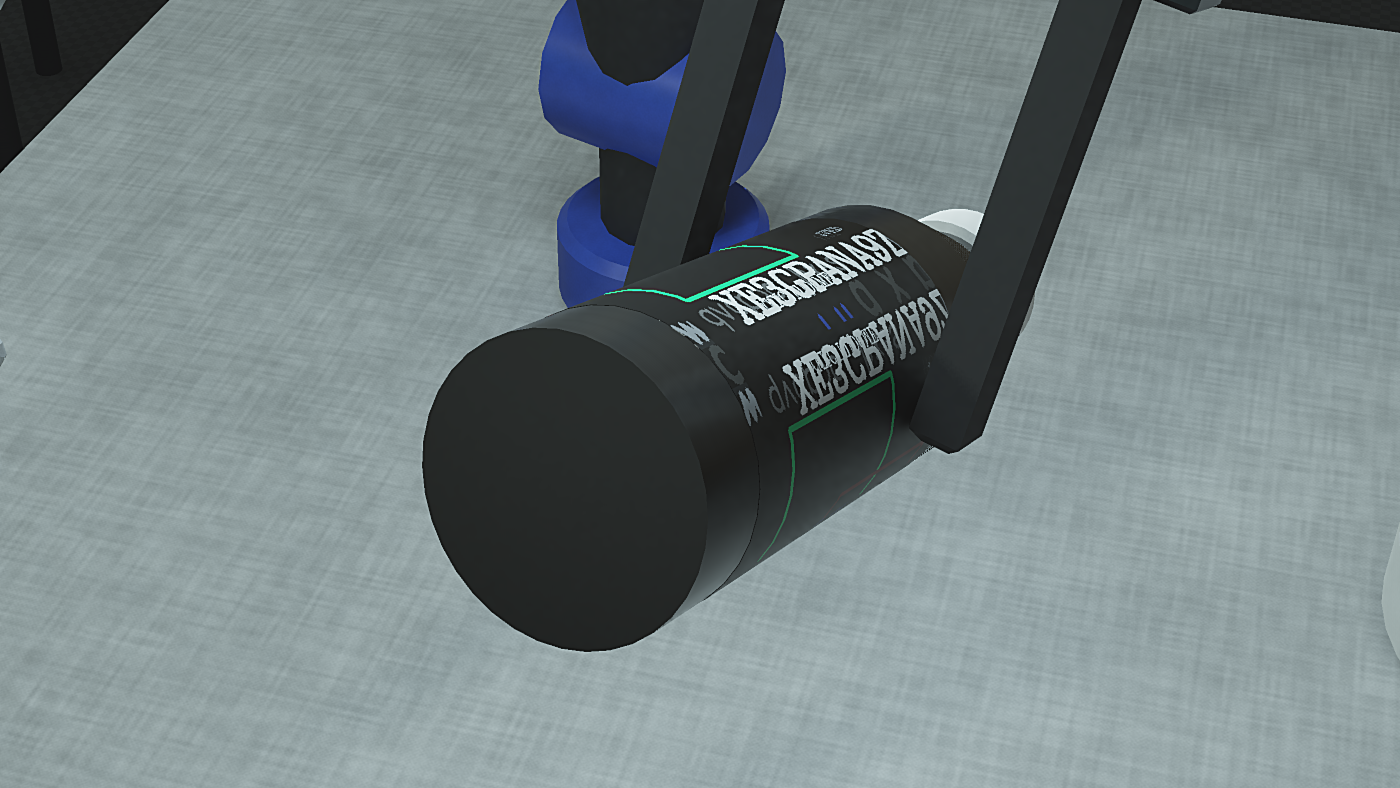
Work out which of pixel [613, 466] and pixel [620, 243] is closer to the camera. Pixel [613, 466].
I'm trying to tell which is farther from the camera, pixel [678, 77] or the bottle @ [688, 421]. Pixel [678, 77].
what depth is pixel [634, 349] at ~11.5 inches.
